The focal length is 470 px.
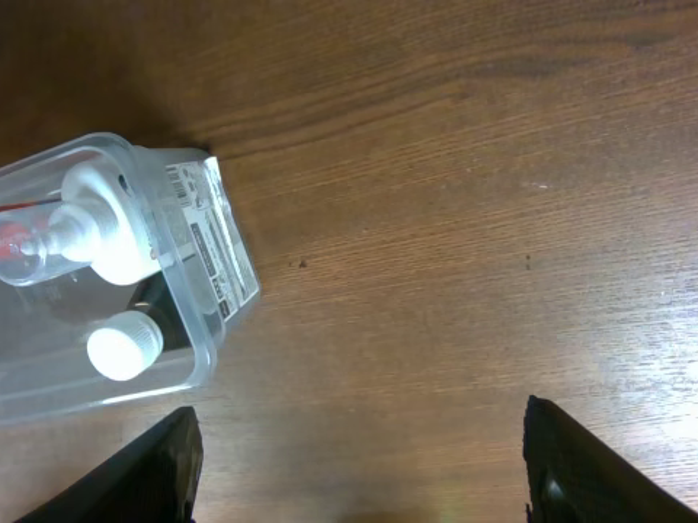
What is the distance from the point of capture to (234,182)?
0.31 metres

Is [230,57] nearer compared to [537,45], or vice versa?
[537,45]

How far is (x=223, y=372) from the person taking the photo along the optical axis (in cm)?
35.6

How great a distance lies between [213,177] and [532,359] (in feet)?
0.76

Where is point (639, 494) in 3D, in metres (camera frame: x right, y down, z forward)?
(0.038, 0.030, 0.061)

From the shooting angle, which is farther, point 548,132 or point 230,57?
point 230,57

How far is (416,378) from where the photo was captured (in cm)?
32.2

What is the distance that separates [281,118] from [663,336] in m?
0.26

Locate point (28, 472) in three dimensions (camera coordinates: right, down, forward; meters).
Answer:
(-0.303, 0.200, 0.438)

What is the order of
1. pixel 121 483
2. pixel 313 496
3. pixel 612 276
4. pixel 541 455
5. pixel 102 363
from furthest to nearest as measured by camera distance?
pixel 313 496, pixel 612 276, pixel 102 363, pixel 541 455, pixel 121 483

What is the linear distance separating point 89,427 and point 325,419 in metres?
0.22

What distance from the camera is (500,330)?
300 millimetres

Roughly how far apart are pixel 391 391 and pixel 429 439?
0.146 ft

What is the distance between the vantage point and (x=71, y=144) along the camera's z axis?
21.5 centimetres

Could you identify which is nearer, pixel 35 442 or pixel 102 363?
pixel 102 363

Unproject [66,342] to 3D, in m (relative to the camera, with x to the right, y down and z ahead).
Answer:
(-0.231, 0.066, 0.380)

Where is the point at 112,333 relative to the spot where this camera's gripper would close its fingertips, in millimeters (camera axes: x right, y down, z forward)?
(-109, -1, 124)

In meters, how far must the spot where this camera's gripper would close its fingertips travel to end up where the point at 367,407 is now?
0.25

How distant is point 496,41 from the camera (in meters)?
0.25

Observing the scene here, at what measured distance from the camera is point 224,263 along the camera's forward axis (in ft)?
0.92

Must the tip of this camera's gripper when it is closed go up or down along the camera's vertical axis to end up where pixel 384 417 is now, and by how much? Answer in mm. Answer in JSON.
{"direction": "down", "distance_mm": 77}

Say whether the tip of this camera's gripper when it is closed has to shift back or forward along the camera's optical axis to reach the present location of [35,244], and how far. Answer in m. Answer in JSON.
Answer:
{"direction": "forward", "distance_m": 0.089}

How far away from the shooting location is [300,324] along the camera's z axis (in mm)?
329

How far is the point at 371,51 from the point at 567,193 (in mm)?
138

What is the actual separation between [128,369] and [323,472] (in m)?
0.20

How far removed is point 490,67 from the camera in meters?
0.26

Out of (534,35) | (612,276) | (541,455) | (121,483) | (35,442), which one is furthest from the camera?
(35,442)
